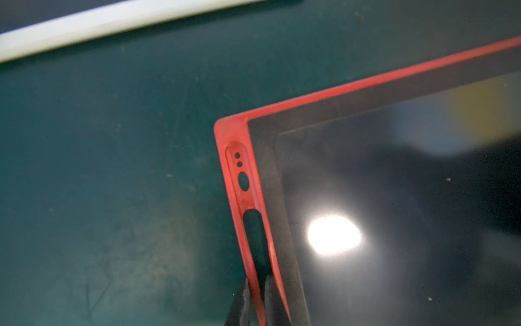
(1) Forward distance along the gripper's pointing direction, fingertips to the red-framed tablet? Roughly is fine.
Solution: 2 centimetres
(2) The red-framed tablet is the target. How far do I shift sideways and vertically to align?
(A) right 2 centimetres and down 6 centimetres
(B) right 2 centimetres and up 6 centimetres
Solution: B
